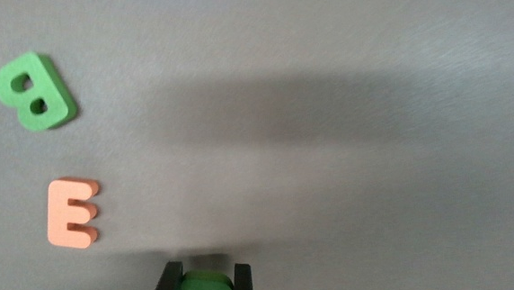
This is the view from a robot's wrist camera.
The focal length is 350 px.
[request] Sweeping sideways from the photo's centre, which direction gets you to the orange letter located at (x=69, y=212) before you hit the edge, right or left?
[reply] Left.
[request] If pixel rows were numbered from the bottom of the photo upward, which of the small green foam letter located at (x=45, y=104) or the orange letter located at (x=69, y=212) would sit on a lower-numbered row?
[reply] The orange letter.
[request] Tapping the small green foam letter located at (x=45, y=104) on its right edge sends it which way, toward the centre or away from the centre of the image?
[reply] Away from the centre.
